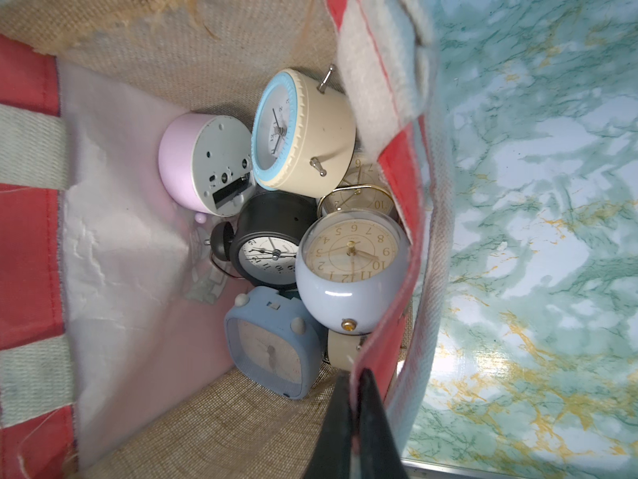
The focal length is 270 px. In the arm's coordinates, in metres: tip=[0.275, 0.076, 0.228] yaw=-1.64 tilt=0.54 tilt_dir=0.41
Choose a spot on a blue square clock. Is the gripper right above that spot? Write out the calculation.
Blue square clock: pixel (274, 335)
Going straight down, the gripper lands at: (391, 284)
Error right in the image ≈ -0.083 m
Error up in the image ≈ -0.023 m
Image right, in the arm's axes = (cos(yaw), sin(yaw)) = (cos(-1.64), sin(-1.64)) = (-0.069, -0.998)
Image up, in the arm's axes = (-sin(yaw), cos(yaw)) = (0.998, -0.069)
Move = error right × image right + error up × image up = -0.083 × (-0.069, -0.998) + (-0.023) × (0.998, -0.069) = (-0.017, 0.084) m
New position = tip + move = (0.275, 0.076) + (-0.017, 0.084) = (0.258, 0.160) m
Length of the move = √((-0.017)² + 0.084²) = 0.086 m
Lined up (within 0.02 m)? 0.086 ≥ 0.02, so no
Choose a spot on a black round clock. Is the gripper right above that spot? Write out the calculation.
Black round clock: pixel (277, 216)
Going straight down, the gripper lands at: (391, 284)
Error right in the image ≈ -0.084 m
Error up in the image ≈ 0.066 m
Image right, in the arm's axes = (cos(yaw), sin(yaw)) = (cos(-1.64), sin(-1.64)) = (-0.069, -0.998)
Image up, in the arm's axes = (-sin(yaw), cos(yaw)) = (0.998, -0.069)
Move = error right × image right + error up × image up = -0.084 × (-0.069, -0.998) + 0.066 × (0.998, -0.069) = (0.072, 0.079) m
New position = tip + move = (0.275, 0.076) + (0.072, 0.079) = (0.347, 0.155) m
Length of the move = √(0.072² + 0.079²) = 0.107 m
Lined up (within 0.02 m)? 0.107 ≥ 0.02, so no
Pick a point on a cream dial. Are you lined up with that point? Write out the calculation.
Cream dial: pixel (351, 252)
Going straight down, the gripper lands at: (391, 284)
Error right in the image ≈ -0.017 m
Error up in the image ≈ 0.041 m
Image right, in the arm's axes = (cos(yaw), sin(yaw)) = (cos(-1.64), sin(-1.64)) = (-0.069, -0.998)
Image up, in the arm's axes = (-sin(yaw), cos(yaw)) = (0.998, -0.069)
Move = error right × image right + error up × image up = -0.017 × (-0.069, -0.998) + 0.041 × (0.998, -0.069) = (0.042, 0.014) m
New position = tip + move = (0.275, 0.076) + (0.042, 0.014) = (0.317, 0.090) m
Length of the move = √(0.042² + 0.014²) = 0.044 m
Lined up (within 0.02 m)? 0.044 ≥ 0.02, so no
